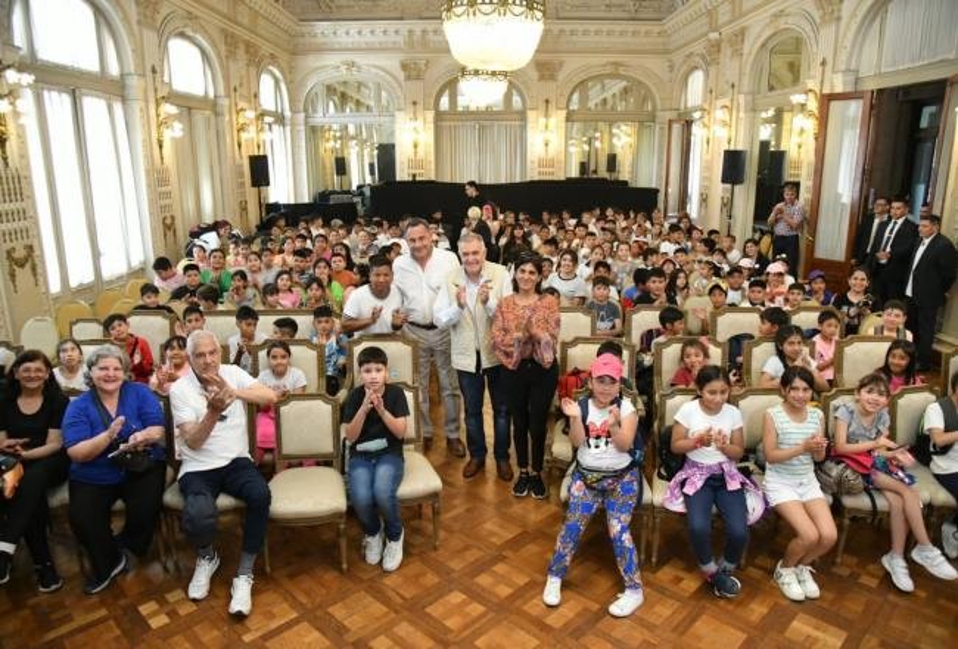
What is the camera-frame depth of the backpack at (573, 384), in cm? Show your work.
Edge pixels: (557, 384), (587, 384)
Real size across the line of sight ~ 19.5 cm
Size in pixels = 587 - 557 = 30 px
Focal length ~ 680 px
Distance from the camera = focal length * real size / size in pixels = 680 * 19.5 / 30 = 442.0 cm
